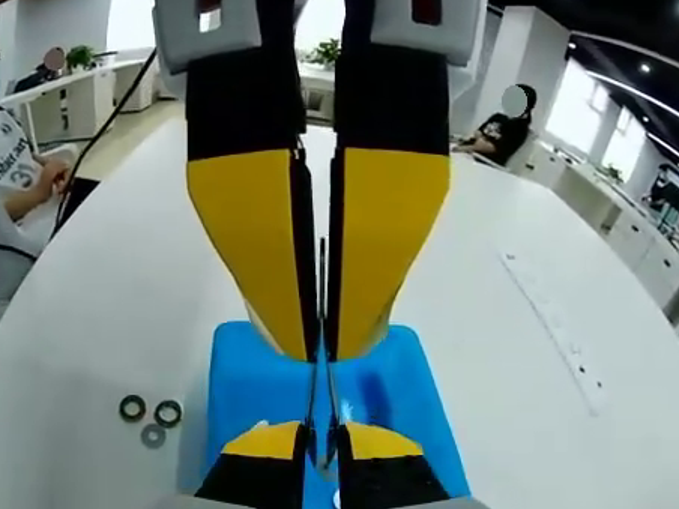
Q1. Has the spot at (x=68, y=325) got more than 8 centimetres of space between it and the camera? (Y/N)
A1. Y

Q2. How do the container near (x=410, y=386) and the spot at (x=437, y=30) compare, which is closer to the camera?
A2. The spot at (x=437, y=30)

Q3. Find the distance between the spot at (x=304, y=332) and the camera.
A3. 6.8 centimetres

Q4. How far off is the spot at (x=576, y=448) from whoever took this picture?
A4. 18.6 centimetres

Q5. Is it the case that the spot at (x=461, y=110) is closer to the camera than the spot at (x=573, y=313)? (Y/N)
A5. N

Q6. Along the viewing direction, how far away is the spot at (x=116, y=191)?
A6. 34.8 centimetres

